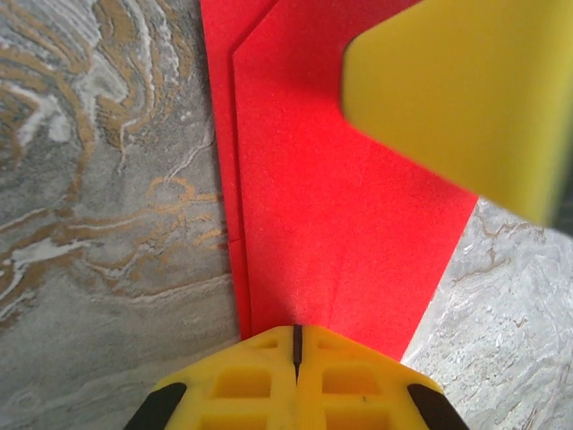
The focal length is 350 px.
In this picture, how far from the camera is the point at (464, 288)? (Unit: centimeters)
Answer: 14.4 centimeters
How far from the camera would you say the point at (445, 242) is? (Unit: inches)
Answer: 5.1 inches
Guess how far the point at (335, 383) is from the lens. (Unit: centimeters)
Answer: 7.2 centimeters
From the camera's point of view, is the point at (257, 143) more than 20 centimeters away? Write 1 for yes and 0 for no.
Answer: 0
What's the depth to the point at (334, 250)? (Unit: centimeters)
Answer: 9.8 centimeters
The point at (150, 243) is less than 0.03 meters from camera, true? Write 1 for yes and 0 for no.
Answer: 0
